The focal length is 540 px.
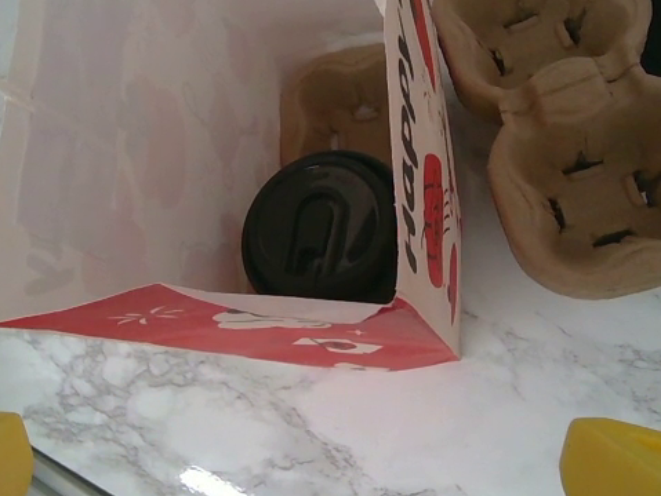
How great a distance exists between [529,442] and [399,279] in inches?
10.48

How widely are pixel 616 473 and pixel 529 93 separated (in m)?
0.260

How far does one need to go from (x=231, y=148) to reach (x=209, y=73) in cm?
4.3

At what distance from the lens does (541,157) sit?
312 millimetres

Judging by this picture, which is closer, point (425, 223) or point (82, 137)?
point (425, 223)

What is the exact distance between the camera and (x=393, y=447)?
0.348 m

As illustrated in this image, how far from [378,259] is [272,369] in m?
0.169

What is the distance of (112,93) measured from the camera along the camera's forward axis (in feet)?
0.647

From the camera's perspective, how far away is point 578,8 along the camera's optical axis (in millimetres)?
331

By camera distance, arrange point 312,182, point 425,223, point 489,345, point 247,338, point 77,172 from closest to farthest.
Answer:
point 425,223 < point 77,172 < point 247,338 < point 312,182 < point 489,345

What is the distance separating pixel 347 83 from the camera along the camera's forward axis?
376 mm

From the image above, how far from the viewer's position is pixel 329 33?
0.360 metres

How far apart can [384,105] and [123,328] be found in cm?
26.7

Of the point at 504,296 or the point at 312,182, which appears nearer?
the point at 312,182

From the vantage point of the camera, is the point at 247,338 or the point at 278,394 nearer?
the point at 247,338

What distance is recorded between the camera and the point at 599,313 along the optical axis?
1.097ft

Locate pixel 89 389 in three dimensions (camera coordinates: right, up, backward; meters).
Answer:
(-0.193, -0.113, -0.423)

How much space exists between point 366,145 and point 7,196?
0.269 metres

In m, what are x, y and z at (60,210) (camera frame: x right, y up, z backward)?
(-0.085, 0.012, -0.165)

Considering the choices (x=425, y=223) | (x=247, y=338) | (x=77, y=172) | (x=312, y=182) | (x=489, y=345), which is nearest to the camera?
(x=425, y=223)

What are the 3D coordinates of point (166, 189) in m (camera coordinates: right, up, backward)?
(-0.071, 0.025, -0.231)

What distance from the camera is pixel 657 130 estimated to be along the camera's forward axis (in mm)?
288

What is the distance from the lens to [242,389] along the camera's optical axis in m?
0.386
